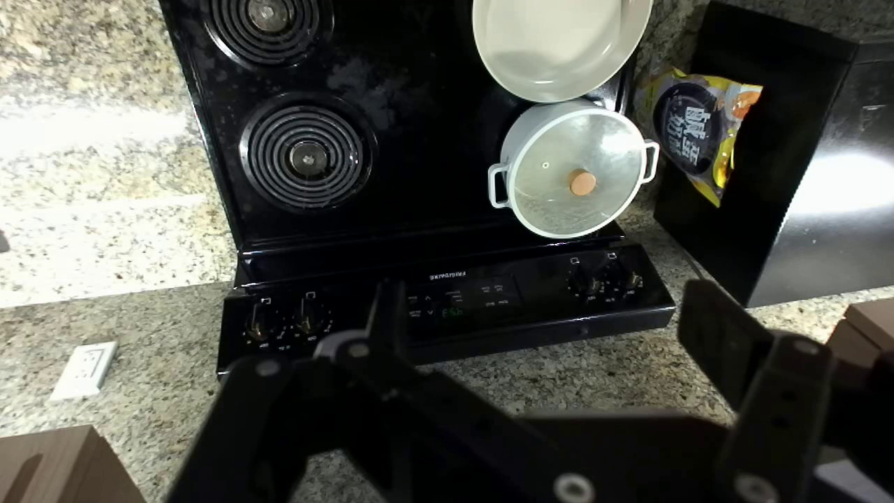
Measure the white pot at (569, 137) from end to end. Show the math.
Physical size ≈ 22.8 cm
Endpoints: (532, 231), (609, 110)
Apparent size = sqrt((609 - 532)^2 + (231 - 110)^2) = 143 px
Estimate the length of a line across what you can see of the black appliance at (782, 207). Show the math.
Physical size ≈ 45.1 cm
Endpoints: (760, 305), (823, 32)
Apparent size = sqrt((823 - 760)^2 + (305 - 32)^2) = 280 px
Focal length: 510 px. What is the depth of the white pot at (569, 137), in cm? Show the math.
Depth = focal length * physical size / apparent size = 510 * 22.8 / 143 = 81.3 cm
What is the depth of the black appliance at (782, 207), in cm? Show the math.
Depth = focal length * physical size / apparent size = 510 * 45.1 / 280 = 82.1 cm
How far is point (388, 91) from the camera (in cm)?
82.3
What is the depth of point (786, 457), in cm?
7.6
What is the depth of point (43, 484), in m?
0.397
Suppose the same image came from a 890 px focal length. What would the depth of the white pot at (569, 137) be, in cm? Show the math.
Depth = focal length * physical size / apparent size = 890 * 22.8 / 143 = 141.9 cm
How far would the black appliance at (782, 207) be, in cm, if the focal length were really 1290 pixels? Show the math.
Depth = focal length * physical size / apparent size = 1290 * 45.1 / 280 = 207.8 cm
